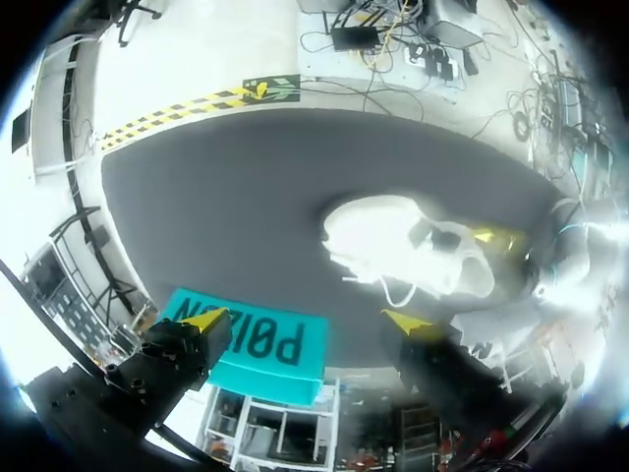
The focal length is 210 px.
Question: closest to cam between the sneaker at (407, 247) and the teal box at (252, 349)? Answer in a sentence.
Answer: It's the sneaker.

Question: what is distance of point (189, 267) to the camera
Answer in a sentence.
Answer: I'd estimate 42.6 cm.

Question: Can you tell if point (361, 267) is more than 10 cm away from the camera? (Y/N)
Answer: Y

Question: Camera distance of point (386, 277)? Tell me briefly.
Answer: Around 27.5 cm.

